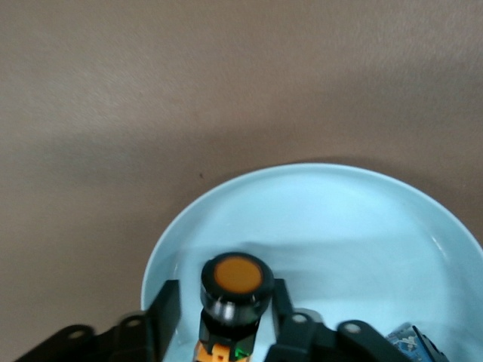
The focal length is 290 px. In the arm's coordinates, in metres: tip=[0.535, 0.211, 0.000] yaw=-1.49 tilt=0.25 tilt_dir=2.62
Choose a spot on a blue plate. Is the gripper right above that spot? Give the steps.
Blue plate: at (362, 226)
Going straight down, the gripper lands at: (225, 294)
Gap right in the image ≈ 0.071 m
Gap up in the image ≈ 0.044 m
Image right, in the arm's axes = (cos(yaw), sin(yaw)) = (cos(-1.49), sin(-1.49)) = (0.081, -0.997)
Image up, in the arm's axes = (-sin(yaw), cos(yaw)) = (0.997, 0.081)
Move = gap right * image right + gap up * image up = 0.071 * (0.081, -0.997) + 0.044 * (0.997, 0.081) = (0.050, -0.067) m
Goal = tip + move = (0.535, 0.211) + (0.050, -0.067) = (0.585, 0.144) m
Distance to move = sqrt(0.050^2 + (-0.067)^2) = 0.084 m
Lined up (within 0.02 m)? 0.084 >= 0.02, so no
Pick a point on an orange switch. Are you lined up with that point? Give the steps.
Orange switch: at (235, 280)
Going straight down, the gripper lands at: (225, 294)
Gap right in the image ≈ 0.010 m
Gap up in the image ≈ 0.023 m
Image right, in the arm's axes = (cos(yaw), sin(yaw)) = (cos(-1.49), sin(-1.49)) = (0.081, -0.997)
Image up, in the arm's axes = (-sin(yaw), cos(yaw)) = (0.997, 0.081)
Move = gap right * image right + gap up * image up = 0.010 * (0.081, -0.997) + 0.023 * (0.997, 0.081) = (0.024, -0.008) m
Goal = tip + move = (0.535, 0.211) + (0.024, -0.008) = (0.559, 0.203) m
Distance to move = sqrt(0.024^2 + (-0.008)^2) = 0.025 m
Lined up (within 0.02 m)? 0.025 >= 0.02, so no
